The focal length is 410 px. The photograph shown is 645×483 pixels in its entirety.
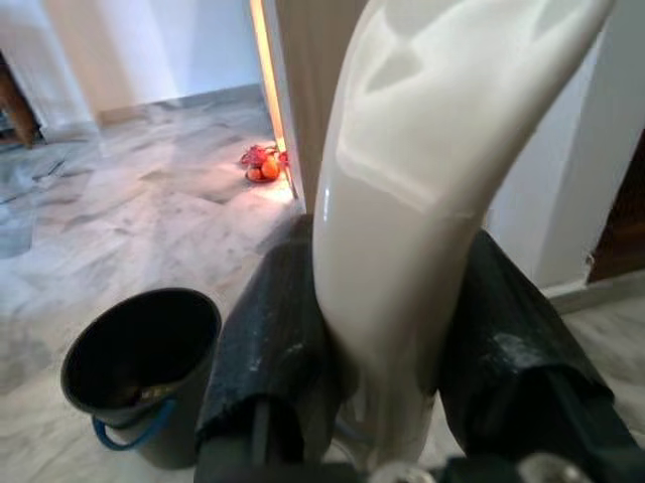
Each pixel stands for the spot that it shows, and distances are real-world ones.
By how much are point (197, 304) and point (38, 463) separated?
0.493 meters

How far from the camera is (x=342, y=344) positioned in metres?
0.066

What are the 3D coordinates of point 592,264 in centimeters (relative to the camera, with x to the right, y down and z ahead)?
(61.9, 6.5, 94.7)

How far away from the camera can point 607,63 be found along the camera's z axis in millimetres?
677

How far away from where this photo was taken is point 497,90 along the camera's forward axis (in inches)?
2.76

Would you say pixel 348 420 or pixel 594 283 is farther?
pixel 594 283

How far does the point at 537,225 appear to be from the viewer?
35.63 inches

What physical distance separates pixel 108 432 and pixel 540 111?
3.317 ft

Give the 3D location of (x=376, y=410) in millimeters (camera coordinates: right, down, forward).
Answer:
(9, 31, 73)

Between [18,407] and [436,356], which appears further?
[18,407]

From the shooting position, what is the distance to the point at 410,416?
76 mm

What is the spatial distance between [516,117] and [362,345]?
0.048m

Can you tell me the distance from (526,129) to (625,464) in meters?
0.069

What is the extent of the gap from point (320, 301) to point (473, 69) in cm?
4.7

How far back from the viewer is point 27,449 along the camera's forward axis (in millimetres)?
922

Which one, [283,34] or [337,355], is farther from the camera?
[283,34]

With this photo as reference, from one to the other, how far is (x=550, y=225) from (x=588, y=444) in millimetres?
907

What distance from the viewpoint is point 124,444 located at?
76.7cm

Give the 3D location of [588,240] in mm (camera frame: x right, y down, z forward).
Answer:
(582, 11, 905)

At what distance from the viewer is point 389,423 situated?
75 millimetres

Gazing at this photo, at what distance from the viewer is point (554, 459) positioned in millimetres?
81
